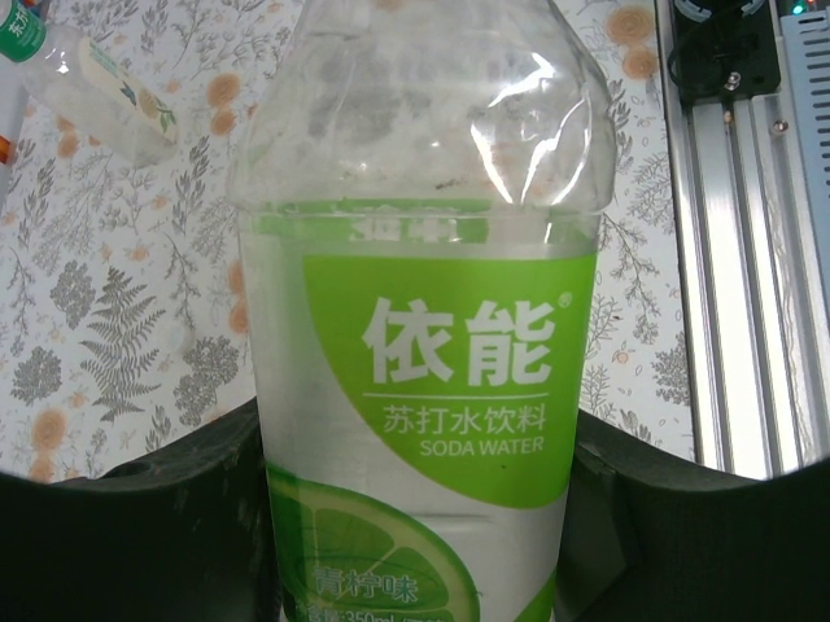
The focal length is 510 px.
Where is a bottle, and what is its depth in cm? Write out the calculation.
Pixel: (68, 71)
Endpoints: (61, 114), (104, 51)
Apparent size = √((104 - 61)² + (114 - 51)²) = 76 px
True size ≈ 6.8 cm
Distance = focal length × true size / apparent size = 510 × 6.8 / 76 = 45.6 cm
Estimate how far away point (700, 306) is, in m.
0.377
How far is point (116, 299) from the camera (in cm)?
51.1
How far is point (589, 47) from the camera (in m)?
0.447
